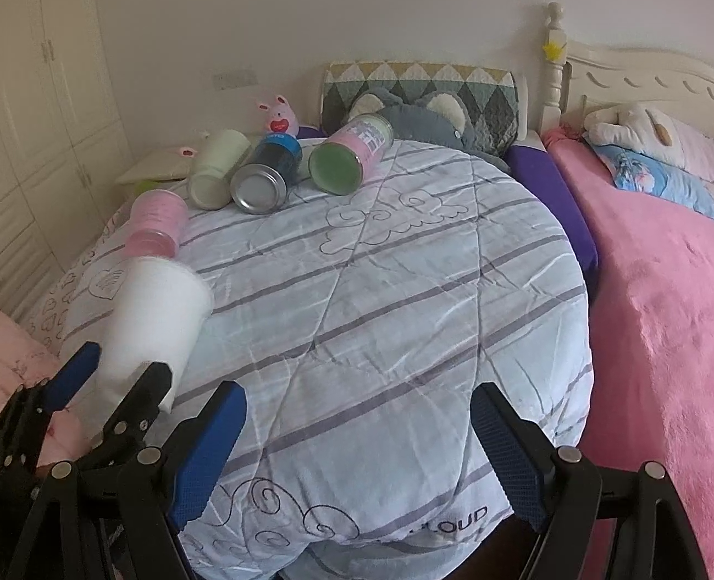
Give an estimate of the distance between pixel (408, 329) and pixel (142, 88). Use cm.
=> Close to 208.4 cm.
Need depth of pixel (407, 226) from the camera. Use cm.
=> Close to 32.0 cm.
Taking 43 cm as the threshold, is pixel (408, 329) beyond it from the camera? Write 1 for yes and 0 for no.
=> 0
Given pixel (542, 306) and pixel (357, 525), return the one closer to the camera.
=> Pixel (357, 525) sits closer.
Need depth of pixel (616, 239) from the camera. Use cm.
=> I'd say 55.0 cm.
